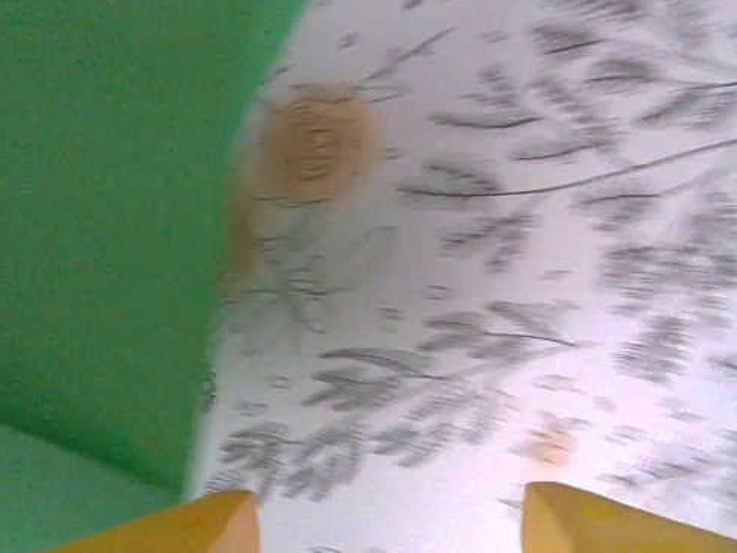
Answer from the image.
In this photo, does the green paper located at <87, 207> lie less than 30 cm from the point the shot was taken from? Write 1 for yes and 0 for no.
1

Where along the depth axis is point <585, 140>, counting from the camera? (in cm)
15

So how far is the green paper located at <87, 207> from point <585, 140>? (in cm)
13

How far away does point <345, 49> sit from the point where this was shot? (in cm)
15

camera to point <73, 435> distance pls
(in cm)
16

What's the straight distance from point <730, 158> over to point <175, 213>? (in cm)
14

